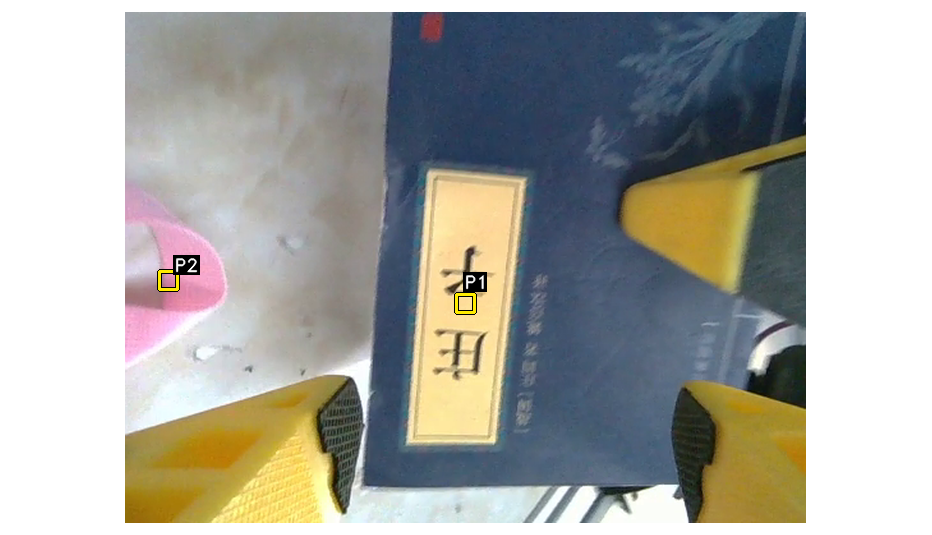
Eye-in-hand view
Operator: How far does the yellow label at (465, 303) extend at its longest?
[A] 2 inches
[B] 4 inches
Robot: B
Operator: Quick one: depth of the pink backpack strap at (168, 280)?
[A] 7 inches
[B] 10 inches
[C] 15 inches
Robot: A
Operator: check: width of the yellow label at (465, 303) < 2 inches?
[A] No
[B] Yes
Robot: B
